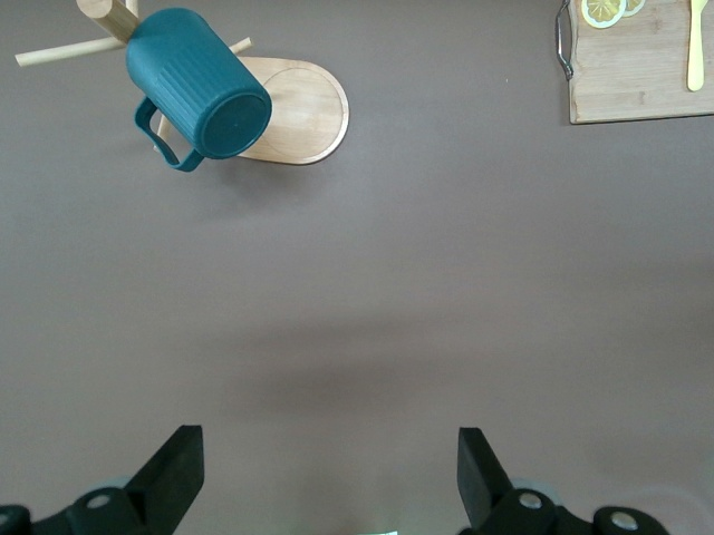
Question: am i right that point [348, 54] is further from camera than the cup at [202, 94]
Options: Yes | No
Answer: Yes

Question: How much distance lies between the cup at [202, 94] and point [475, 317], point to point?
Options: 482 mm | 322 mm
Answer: 482 mm

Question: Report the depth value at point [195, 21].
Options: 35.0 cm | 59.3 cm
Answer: 35.0 cm

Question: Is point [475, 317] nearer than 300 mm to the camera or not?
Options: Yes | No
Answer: No

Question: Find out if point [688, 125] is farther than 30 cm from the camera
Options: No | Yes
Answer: Yes

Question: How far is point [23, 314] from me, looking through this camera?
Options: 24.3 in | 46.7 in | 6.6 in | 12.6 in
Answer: 24.3 in

